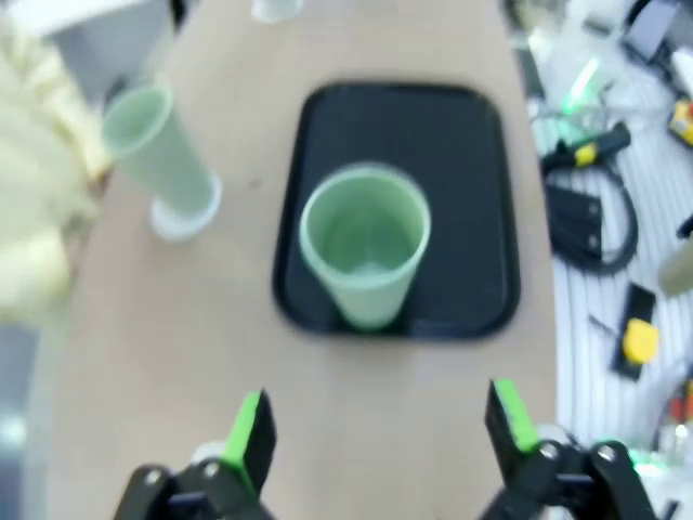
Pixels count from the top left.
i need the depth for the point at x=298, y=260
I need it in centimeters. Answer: 43.1 cm
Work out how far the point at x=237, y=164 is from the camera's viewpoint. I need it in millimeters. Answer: 487 mm
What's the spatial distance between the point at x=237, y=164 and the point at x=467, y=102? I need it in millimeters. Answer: 319 mm
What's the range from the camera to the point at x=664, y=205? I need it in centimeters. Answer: 58.5 cm
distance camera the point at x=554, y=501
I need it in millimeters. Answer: 84 mm
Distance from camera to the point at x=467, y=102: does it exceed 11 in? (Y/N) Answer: Y
